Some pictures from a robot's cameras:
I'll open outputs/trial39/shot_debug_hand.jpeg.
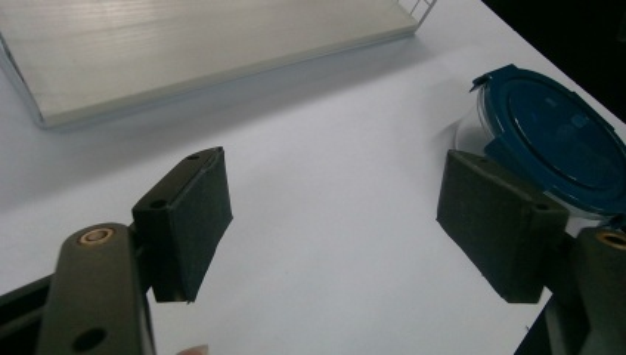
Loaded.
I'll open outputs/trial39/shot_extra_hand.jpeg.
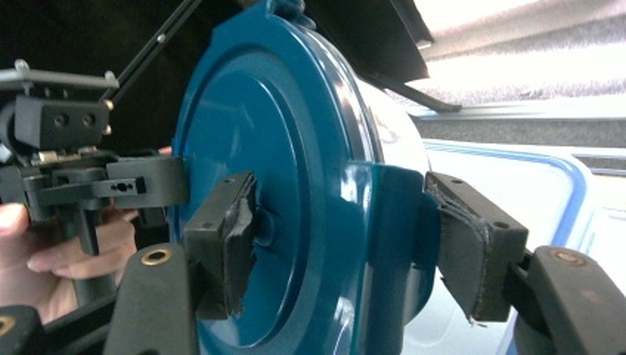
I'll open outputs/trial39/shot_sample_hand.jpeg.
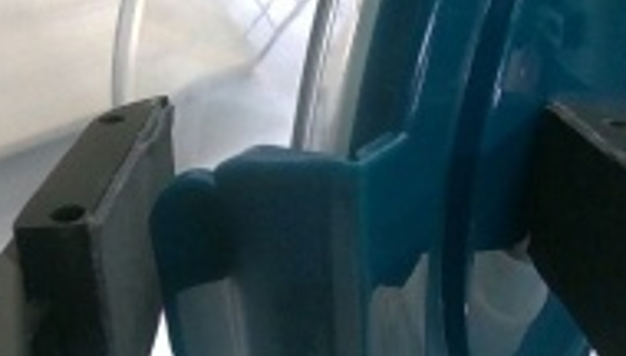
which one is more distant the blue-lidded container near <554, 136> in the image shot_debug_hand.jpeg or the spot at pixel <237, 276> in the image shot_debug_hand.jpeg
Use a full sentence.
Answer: Between the blue-lidded container near <554, 136> in the image shot_debug_hand.jpeg and the spot at pixel <237, 276> in the image shot_debug_hand.jpeg, the greater distance from the camera belongs to the blue-lidded container near <554, 136> in the image shot_debug_hand.jpeg.
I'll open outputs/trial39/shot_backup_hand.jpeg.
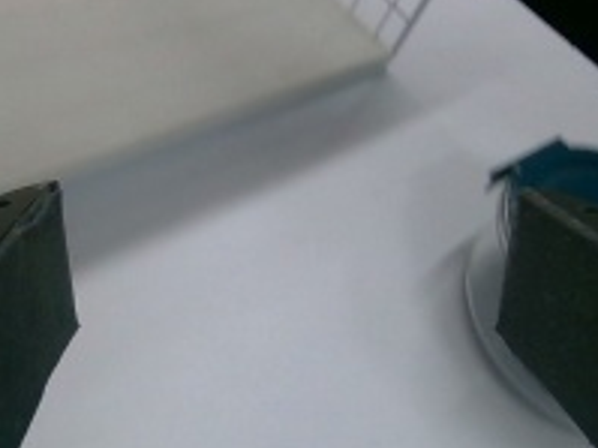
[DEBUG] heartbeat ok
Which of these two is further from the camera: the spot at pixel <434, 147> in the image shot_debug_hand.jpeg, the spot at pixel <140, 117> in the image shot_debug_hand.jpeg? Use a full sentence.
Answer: Comparing the spot at pixel <434, 147> in the image shot_debug_hand.jpeg with the spot at pixel <140, 117> in the image shot_debug_hand.jpeg, the object at greater depth is the spot at pixel <434, 147> in the image shot_debug_hand.jpeg.
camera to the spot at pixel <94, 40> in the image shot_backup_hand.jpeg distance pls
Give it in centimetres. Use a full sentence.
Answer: The depth of the spot at pixel <94, 40> in the image shot_backup_hand.jpeg is 33.9 centimetres.
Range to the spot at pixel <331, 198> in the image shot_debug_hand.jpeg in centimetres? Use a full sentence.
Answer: The camera sees the spot at pixel <331, 198> in the image shot_debug_hand.jpeg at a depth of 24.5 centimetres.
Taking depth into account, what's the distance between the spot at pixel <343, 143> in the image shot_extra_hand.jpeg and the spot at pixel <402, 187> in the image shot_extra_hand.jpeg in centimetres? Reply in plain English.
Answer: Straight-line distance, the spot at pixel <343, 143> in the image shot_extra_hand.jpeg to the spot at pixel <402, 187> in the image shot_extra_hand.jpeg: 1.5 centimetres.
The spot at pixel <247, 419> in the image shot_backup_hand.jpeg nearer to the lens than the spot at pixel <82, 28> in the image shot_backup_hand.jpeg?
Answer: Yes
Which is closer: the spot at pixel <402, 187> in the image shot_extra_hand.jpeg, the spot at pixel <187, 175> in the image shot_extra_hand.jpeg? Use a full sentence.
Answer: The spot at pixel <402, 187> in the image shot_extra_hand.jpeg and the spot at pixel <187, 175> in the image shot_extra_hand.jpeg differ in depth, and the closer of them is the spot at pixel <402, 187> in the image shot_extra_hand.jpeg.
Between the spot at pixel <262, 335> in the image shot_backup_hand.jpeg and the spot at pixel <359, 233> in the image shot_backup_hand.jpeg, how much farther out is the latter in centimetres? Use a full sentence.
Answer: The distance from the camera to the spot at pixel <359, 233> in the image shot_backup_hand.jpeg minus the distance to the spot at pixel <262, 335> in the image shot_backup_hand.jpeg comes out to 6.3 centimetres.
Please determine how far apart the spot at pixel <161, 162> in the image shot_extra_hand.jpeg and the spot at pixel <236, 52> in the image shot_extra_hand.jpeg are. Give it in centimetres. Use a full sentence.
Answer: Between the spot at pixel <161, 162> in the image shot_extra_hand.jpeg and the spot at pixel <236, 52> in the image shot_extra_hand.jpeg, the distance is 7.0 centimetres.
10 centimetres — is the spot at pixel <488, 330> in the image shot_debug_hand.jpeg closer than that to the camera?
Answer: No
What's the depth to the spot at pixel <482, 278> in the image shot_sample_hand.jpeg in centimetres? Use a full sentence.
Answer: The spot at pixel <482, 278> in the image shot_sample_hand.jpeg lies at roughly 11.1 centimetres from the camera.
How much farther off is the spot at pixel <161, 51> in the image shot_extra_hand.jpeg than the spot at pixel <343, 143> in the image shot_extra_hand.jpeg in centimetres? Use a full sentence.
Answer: The spot at pixel <161, 51> in the image shot_extra_hand.jpeg sits deeper in the scene than the spot at pixel <343, 143> in the image shot_extra_hand.jpeg, by 98.2 centimetres.
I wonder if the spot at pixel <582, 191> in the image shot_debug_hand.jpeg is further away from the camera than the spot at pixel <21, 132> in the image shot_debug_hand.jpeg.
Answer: Yes
